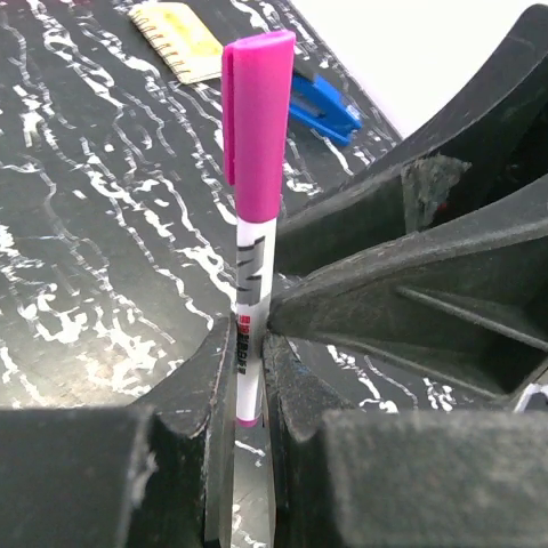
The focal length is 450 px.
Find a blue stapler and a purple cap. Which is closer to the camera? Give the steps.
Blue stapler: pixel (317, 105), depth ~ 52.6 cm
Purple cap: pixel (257, 62), depth ~ 8.3 cm
Compare the depths: 8.3 < 52.6
Closer to the camera: purple cap
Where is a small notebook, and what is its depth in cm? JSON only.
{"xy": [170, 25], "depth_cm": 49.1}
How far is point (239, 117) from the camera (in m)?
0.09
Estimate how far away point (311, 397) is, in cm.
8.6
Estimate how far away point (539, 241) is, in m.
0.12
